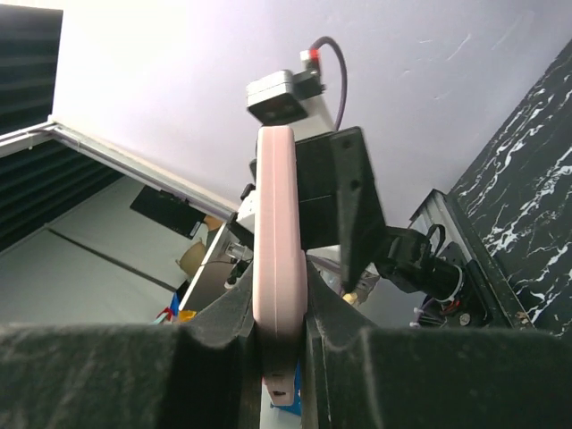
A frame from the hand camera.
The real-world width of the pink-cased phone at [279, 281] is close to 0.5 inches.
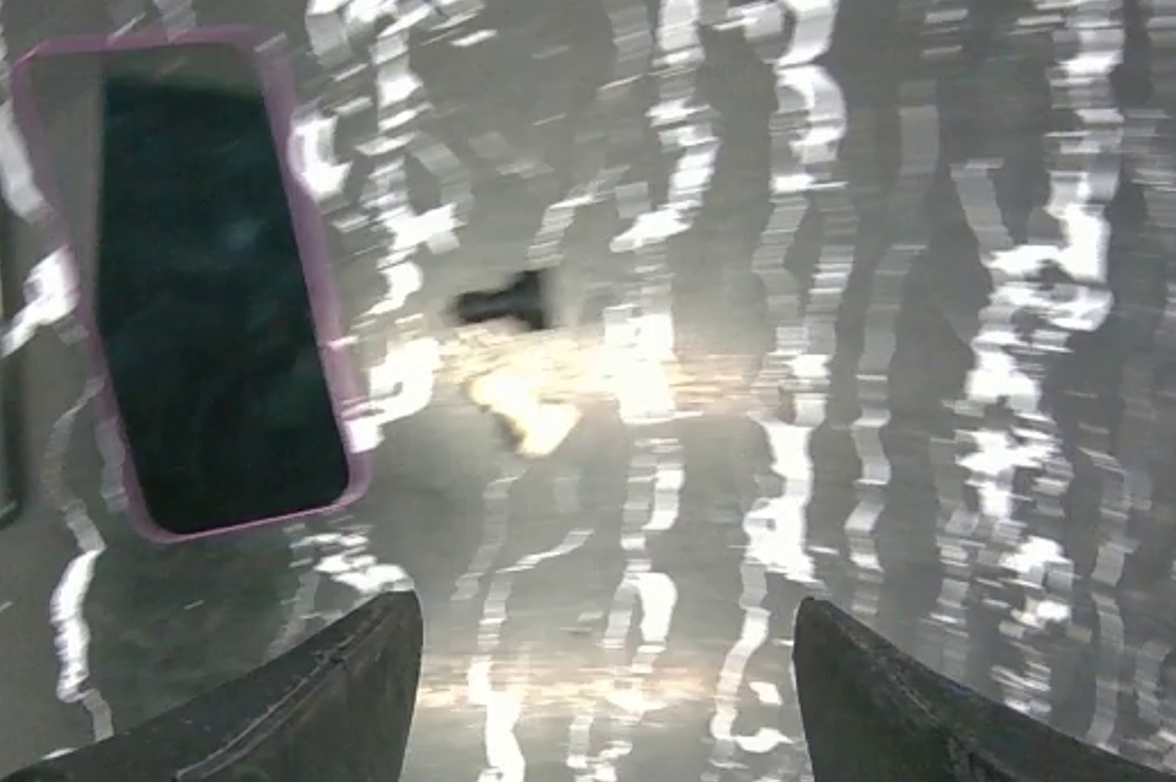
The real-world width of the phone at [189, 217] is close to 2.9 inches.
